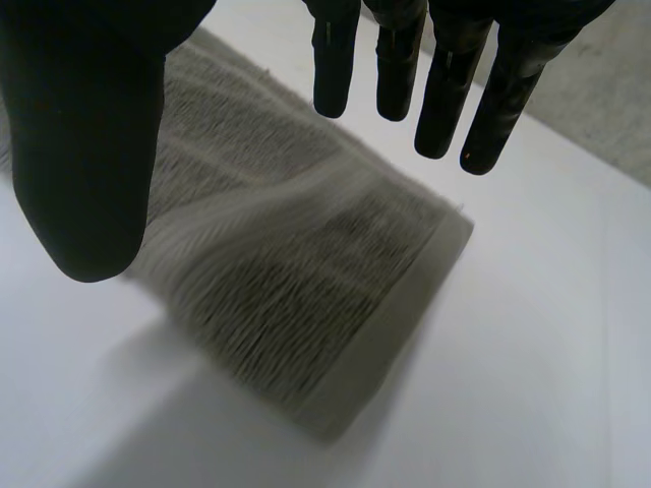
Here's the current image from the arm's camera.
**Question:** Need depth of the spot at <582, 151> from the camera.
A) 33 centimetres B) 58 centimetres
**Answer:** B)

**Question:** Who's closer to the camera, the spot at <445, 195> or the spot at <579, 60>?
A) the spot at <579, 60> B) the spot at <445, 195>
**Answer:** B)

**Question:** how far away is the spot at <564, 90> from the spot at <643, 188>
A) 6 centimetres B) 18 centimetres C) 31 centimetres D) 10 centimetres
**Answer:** B)

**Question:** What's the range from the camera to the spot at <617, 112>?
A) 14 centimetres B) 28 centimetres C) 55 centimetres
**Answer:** C)

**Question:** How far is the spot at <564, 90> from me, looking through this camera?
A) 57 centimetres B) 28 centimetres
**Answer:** A)

